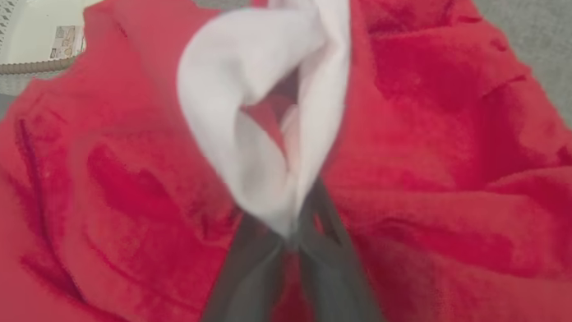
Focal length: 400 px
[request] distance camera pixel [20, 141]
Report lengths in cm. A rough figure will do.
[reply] 15cm.
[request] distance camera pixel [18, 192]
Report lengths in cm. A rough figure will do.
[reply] 14cm.
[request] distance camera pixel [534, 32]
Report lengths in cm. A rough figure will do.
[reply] 15cm.
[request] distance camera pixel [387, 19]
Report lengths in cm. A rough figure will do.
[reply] 12cm.
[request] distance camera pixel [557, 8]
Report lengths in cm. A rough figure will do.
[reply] 15cm.
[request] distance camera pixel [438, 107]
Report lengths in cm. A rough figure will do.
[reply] 12cm.
